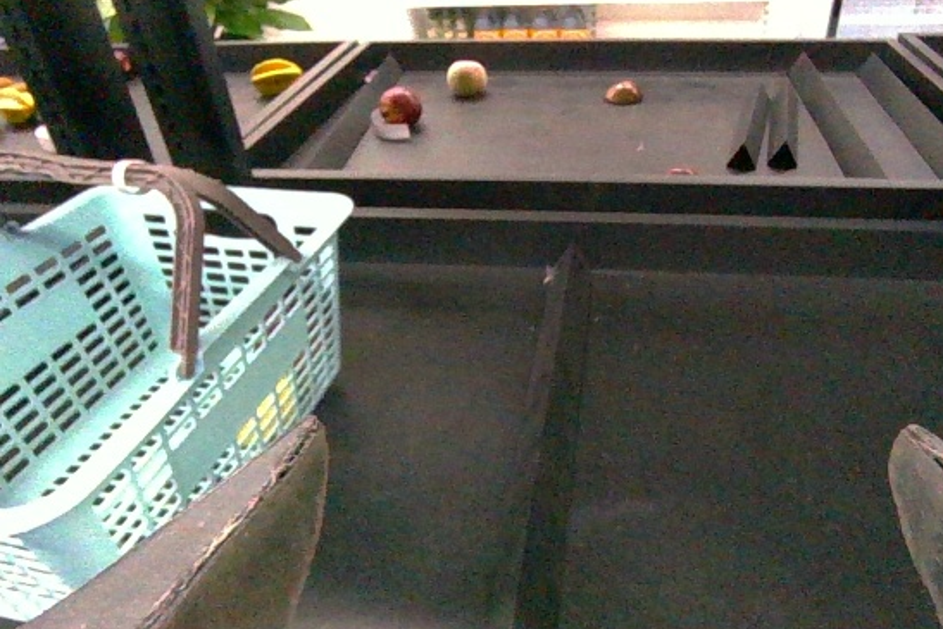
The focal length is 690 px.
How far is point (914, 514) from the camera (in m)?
0.095
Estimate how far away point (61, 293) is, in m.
0.617
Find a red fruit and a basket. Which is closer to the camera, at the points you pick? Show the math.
Red fruit: pixel (400, 107), depth ≈ 125.9 cm
Basket: pixel (81, 274), depth ≈ 63.7 cm
Compare the depths: 63.7 < 125.9
Closer: basket
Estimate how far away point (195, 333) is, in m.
0.419
